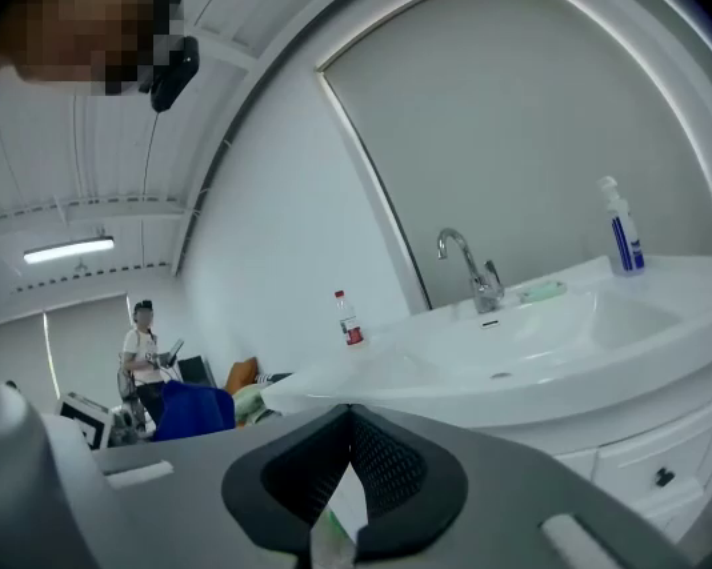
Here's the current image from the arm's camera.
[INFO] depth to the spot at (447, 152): 0.75 m
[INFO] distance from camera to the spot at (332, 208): 0.89 m
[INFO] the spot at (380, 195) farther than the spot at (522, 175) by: 0.32 m
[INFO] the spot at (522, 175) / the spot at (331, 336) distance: 1.09 m
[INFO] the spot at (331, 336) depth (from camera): 0.97 m
